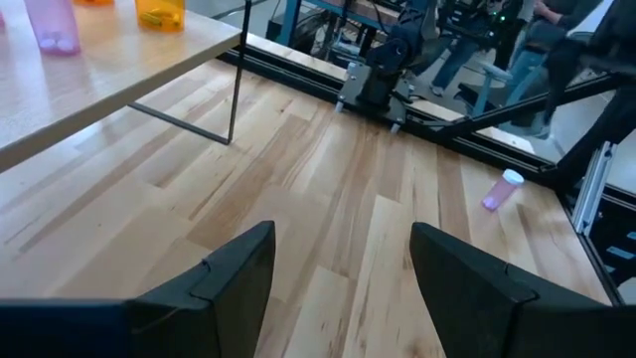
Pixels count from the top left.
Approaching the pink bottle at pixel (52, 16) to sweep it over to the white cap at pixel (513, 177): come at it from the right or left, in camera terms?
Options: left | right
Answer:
left
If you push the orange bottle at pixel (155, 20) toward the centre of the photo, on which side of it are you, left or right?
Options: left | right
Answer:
left
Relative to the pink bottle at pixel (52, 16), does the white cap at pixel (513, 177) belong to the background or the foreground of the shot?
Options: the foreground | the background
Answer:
the background
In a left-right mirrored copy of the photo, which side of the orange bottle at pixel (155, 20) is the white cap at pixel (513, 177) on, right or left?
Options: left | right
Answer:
left
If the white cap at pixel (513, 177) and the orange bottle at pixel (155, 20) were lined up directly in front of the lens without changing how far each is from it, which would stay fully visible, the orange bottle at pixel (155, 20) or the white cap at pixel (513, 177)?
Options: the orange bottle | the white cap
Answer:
the orange bottle
